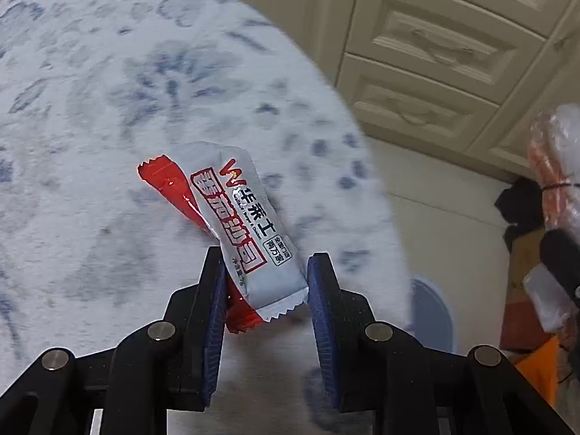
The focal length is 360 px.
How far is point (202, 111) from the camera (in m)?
0.188
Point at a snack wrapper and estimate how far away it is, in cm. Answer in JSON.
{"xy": [211, 181], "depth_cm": 13.1}
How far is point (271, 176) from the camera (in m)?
0.169
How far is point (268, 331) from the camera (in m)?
0.135
